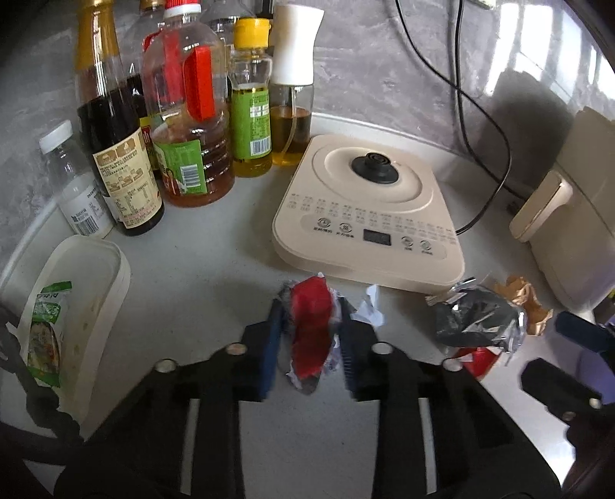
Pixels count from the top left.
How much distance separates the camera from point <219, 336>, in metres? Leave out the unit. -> 0.148
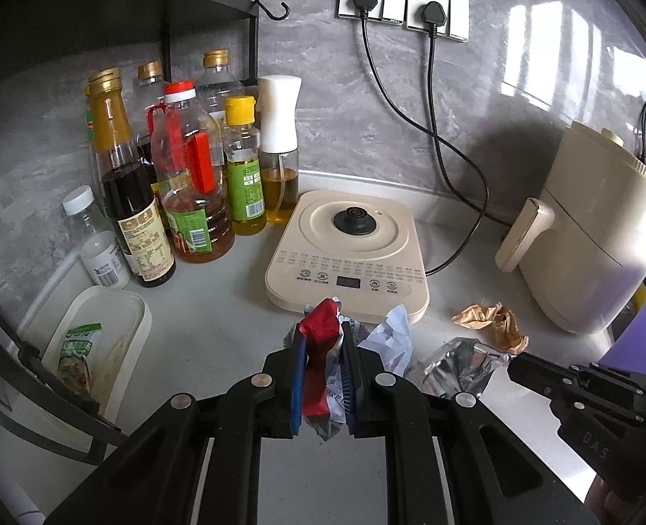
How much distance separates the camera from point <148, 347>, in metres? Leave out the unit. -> 0.213
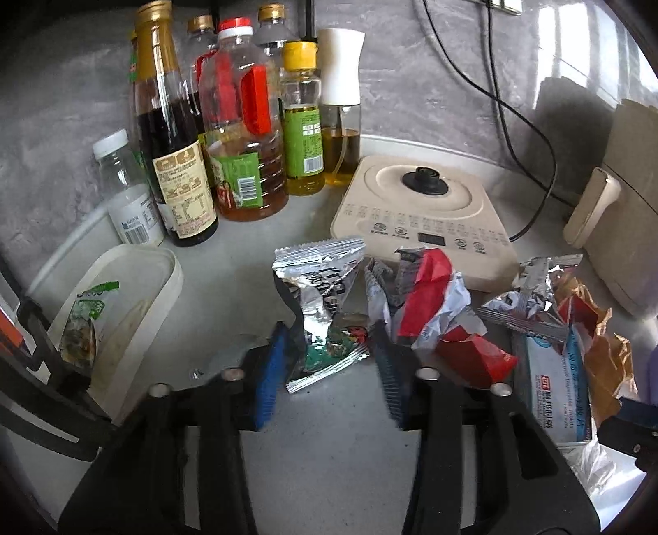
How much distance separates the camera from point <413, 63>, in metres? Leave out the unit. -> 0.245
